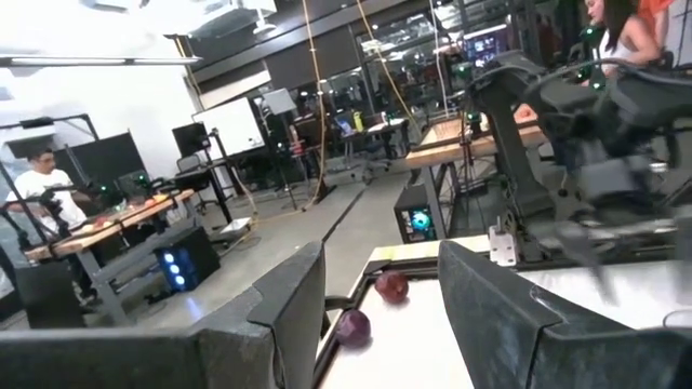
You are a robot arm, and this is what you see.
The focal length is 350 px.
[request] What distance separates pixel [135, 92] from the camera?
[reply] roughly 172.6 in
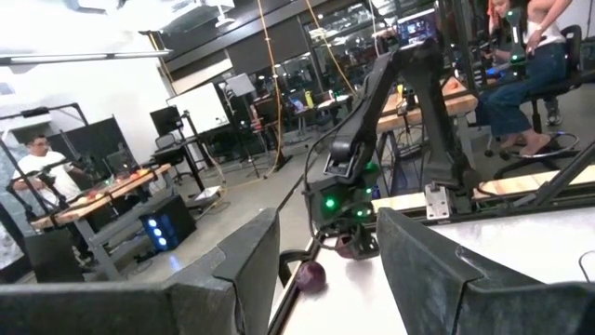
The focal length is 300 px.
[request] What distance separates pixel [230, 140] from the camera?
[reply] roughly 193.2 in
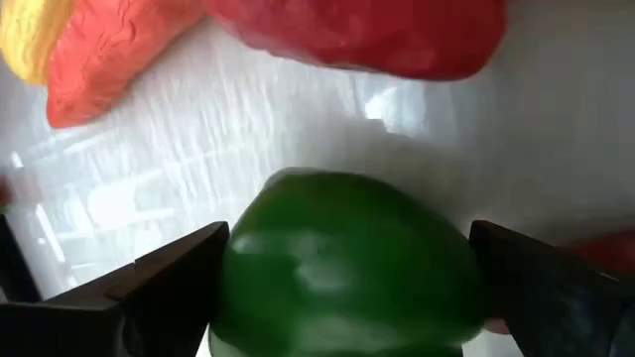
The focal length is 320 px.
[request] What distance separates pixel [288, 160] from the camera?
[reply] roughly 5.6 in
